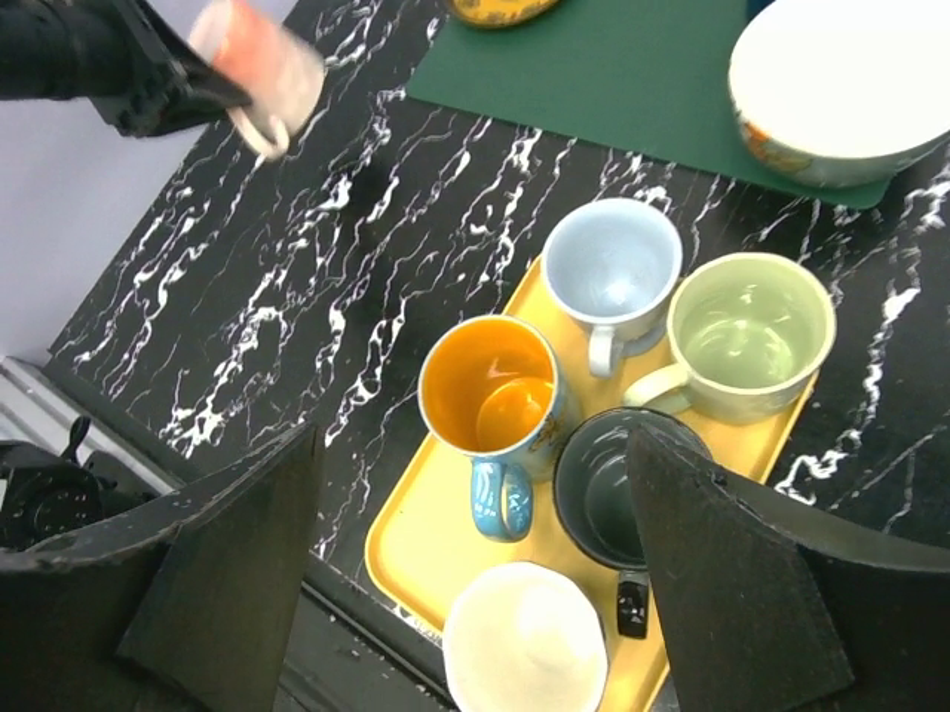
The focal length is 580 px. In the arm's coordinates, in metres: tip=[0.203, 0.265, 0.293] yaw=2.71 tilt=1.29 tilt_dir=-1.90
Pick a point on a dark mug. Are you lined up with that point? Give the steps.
Dark mug: at (591, 485)
Going straight down, the gripper lands at: (612, 537)
Error right in the picture ≈ -0.009 m
Error up in the picture ≈ 0.031 m
Picture right, in the arm's axes = (cos(yaw), sin(yaw)) = (cos(2.71), sin(2.71)) = (-0.908, 0.418)
Picture up, in the arm's axes = (-sin(yaw), cos(yaw)) = (-0.418, -0.908)
Move = error right · picture right + error up · picture up = -0.009 · (-0.908, 0.418) + 0.031 · (-0.418, -0.908) = (-0.005, -0.032) m
Goal = tip + move = (0.203, 0.265) + (-0.005, -0.032) = (0.198, 0.233) m
Length of the move = √((-0.005)² + (-0.032)²) = 0.032 m
Lined up (within 0.02 m)? 0.032 ≥ 0.02, so no
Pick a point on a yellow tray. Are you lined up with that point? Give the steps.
Yellow tray: at (426, 552)
Going straight down, the gripper lands at: (612, 537)
Error right in the picture ≈ -0.137 m
Error up in the picture ≈ -0.004 m
Picture right, in the arm's axes = (cos(yaw), sin(yaw)) = (cos(2.71), sin(2.71)) = (-0.908, 0.418)
Picture up, in the arm's axes = (-sin(yaw), cos(yaw)) = (-0.418, -0.908)
Move = error right · picture right + error up · picture up = -0.137 · (-0.908, 0.418) + (-0.004) · (-0.418, -0.908) = (0.126, -0.054) m
Goal = tip + move = (0.203, 0.265) + (0.126, -0.054) = (0.329, 0.211) m
Length of the move = √(0.126² + (-0.054)²) = 0.137 m
Lined up (within 0.02 m)? 0.137 ≥ 0.02, so no
